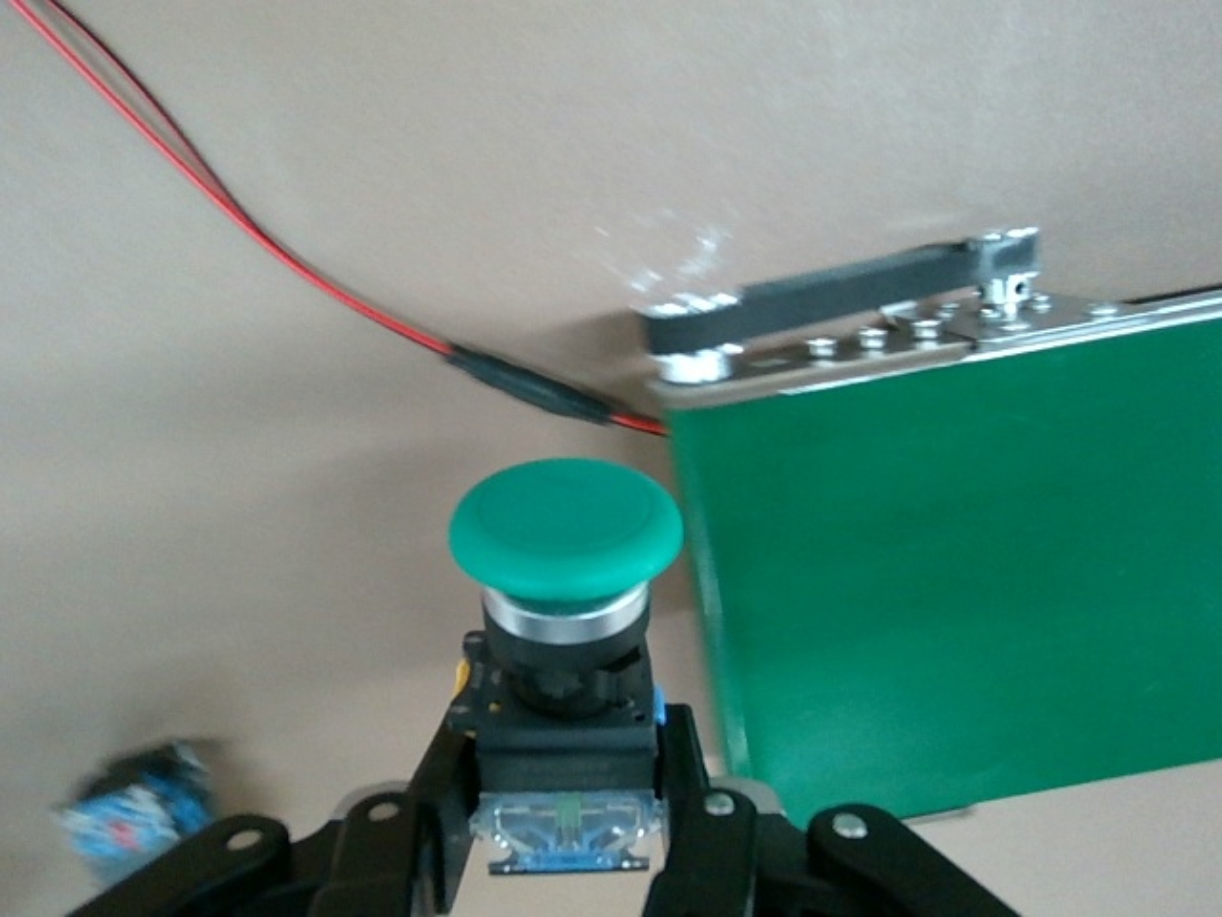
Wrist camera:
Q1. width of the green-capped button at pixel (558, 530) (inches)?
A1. 1.5

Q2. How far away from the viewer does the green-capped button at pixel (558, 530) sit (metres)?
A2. 0.124

